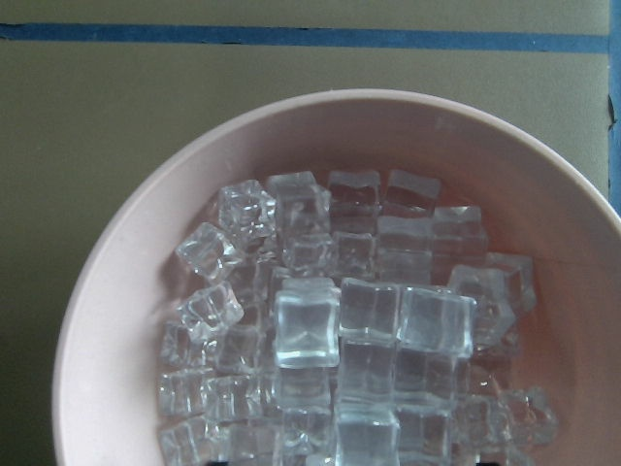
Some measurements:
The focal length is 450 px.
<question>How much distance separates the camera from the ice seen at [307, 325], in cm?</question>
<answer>About 18.3 cm.</answer>
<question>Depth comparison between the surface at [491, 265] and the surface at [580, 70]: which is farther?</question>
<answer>The surface at [580, 70].</answer>
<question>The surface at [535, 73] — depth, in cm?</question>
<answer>About 24.6 cm.</answer>
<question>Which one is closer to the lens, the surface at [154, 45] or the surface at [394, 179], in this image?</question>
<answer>The surface at [394, 179].</answer>
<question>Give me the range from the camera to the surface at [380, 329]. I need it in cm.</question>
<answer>About 18.6 cm.</answer>
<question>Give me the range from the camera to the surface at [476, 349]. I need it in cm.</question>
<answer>About 19.5 cm.</answer>
